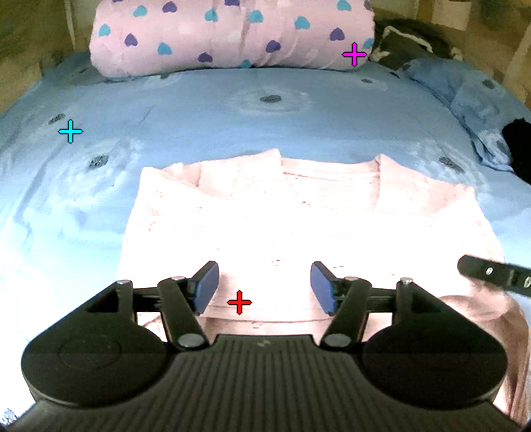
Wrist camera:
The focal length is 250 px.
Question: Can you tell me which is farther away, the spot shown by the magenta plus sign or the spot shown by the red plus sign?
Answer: The spot shown by the magenta plus sign.

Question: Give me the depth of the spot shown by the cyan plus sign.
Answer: 41 centimeters.

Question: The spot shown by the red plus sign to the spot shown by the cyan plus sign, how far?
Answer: 54 centimeters.

